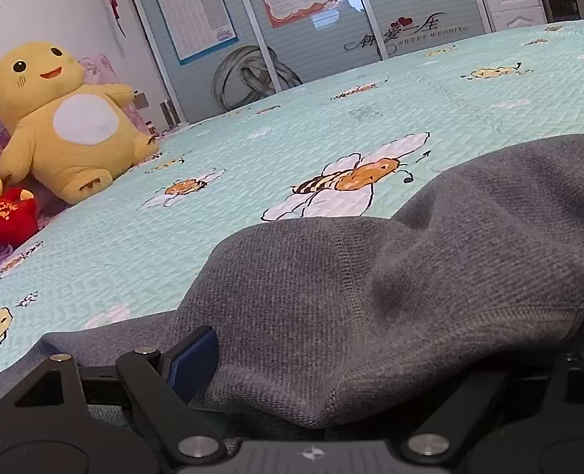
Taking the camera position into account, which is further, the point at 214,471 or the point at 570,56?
the point at 570,56

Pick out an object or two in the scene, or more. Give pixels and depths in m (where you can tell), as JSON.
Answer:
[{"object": "yellow plush toy", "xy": [62, 124], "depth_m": 0.954}, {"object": "bed", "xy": [372, 108]}]

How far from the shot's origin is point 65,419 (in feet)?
0.196

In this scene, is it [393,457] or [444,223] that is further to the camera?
[444,223]

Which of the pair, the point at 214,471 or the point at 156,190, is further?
the point at 156,190

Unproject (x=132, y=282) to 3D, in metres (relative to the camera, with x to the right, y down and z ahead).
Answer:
(-0.144, 0.040, 0.329)

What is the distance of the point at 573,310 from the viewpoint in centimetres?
8.8

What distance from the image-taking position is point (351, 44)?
6.777ft

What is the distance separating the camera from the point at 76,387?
0.076 meters

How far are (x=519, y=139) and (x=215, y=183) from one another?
0.385m

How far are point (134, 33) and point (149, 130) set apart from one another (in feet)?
2.589

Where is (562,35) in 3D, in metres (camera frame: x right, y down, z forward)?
(0.766, -0.584, 0.805)

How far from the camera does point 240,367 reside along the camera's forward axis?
13.6cm

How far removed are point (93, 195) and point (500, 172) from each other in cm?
101.3

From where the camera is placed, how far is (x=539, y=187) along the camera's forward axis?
132 mm

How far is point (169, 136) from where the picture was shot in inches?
62.48

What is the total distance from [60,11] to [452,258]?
6.931ft

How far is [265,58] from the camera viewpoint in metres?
2.163
